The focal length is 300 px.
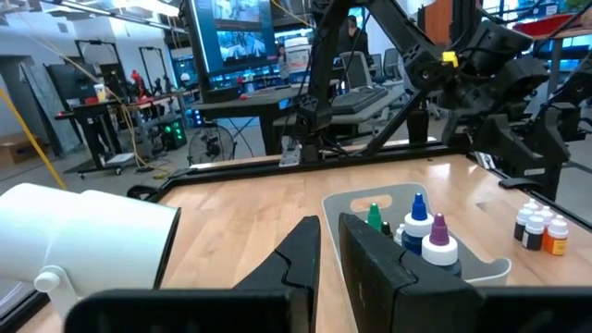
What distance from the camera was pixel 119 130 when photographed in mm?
3916

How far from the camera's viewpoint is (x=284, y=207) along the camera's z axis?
1.882 feet

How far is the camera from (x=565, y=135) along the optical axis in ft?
2.269

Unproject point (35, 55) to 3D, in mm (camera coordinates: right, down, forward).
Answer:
(-3481, -1505, 3931)

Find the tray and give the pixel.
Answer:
(479, 266)

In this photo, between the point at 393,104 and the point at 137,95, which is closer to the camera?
the point at 393,104

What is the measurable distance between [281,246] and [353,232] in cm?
2.3

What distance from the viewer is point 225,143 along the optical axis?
3.351m

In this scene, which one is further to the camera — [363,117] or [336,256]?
[363,117]

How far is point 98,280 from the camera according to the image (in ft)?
0.876

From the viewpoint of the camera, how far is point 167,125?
4.267 meters

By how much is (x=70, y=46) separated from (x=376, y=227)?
17.514 feet

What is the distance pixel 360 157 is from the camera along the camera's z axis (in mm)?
737

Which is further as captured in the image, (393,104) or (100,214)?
(393,104)

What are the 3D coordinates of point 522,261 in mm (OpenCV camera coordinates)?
(267, 109, 354)

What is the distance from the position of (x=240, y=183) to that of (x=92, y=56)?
15.015 ft

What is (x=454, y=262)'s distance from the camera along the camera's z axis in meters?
0.245

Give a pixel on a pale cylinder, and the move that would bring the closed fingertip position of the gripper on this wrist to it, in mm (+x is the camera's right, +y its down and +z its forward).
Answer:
[83,241], offset (-202, 45, 155)

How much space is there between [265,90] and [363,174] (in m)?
0.841
